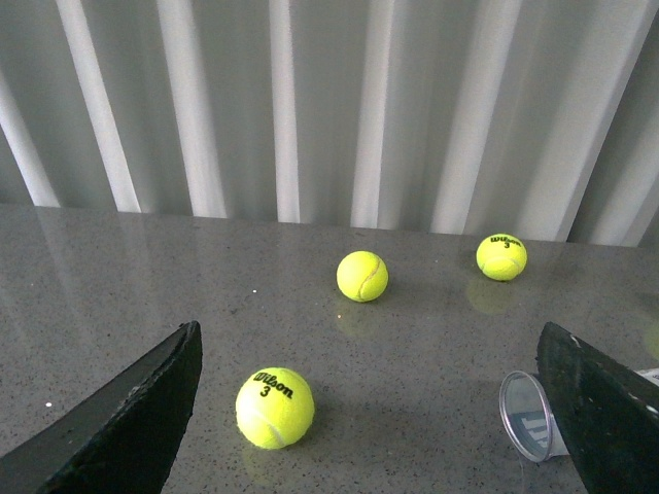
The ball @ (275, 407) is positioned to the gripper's left.
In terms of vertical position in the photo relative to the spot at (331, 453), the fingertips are further up.
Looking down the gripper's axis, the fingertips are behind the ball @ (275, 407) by 15.1 centimetres.
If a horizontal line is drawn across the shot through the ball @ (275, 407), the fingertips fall above it.
